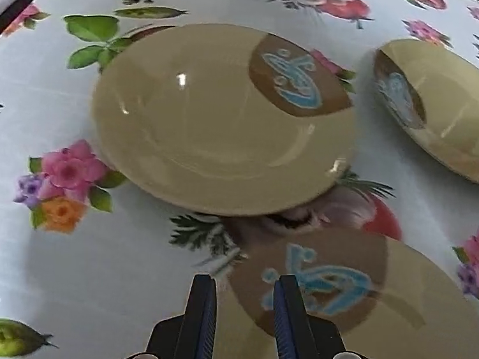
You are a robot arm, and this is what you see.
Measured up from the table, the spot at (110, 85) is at 1.7 cm.
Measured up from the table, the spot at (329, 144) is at 1.6 cm.
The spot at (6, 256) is 0.0 cm above the table.
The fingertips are 4.2 cm off the table.
